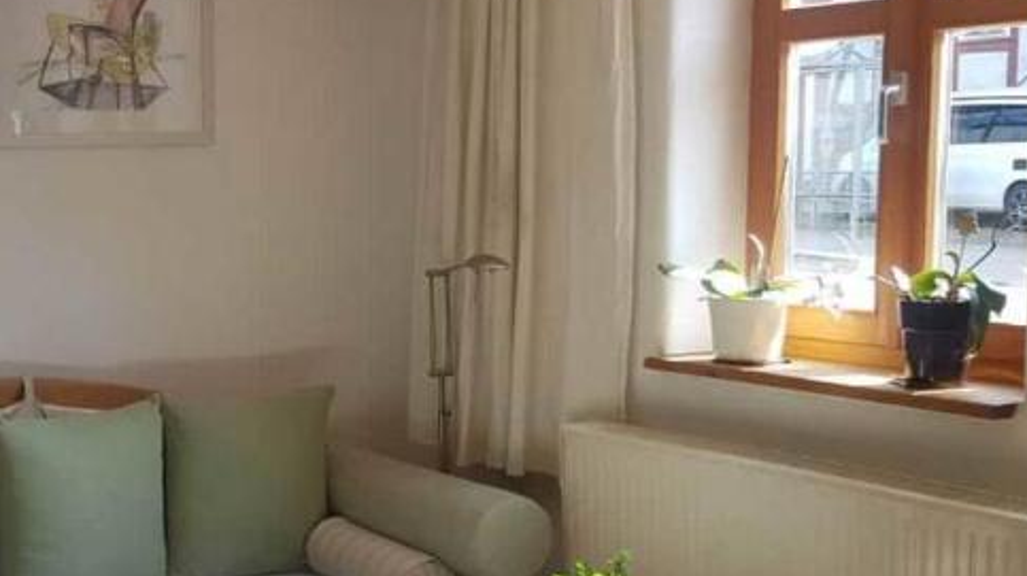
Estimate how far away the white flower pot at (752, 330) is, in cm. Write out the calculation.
Edges: (709, 329), (786, 329)
True size: about 17.7 cm
Size in pixels = 786 - 709 = 77 px
Focal length: about 1750 px
Depth = focal length * true size / size in pixels = 1750 * 17.7 / 77 = 402.3 cm
